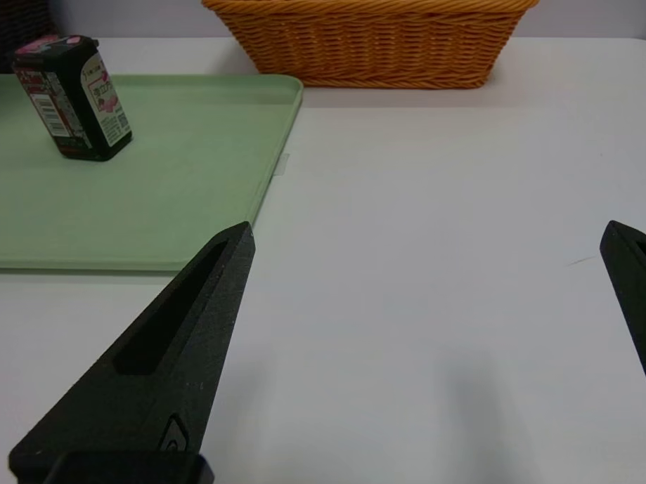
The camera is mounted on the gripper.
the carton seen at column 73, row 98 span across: 55 mm
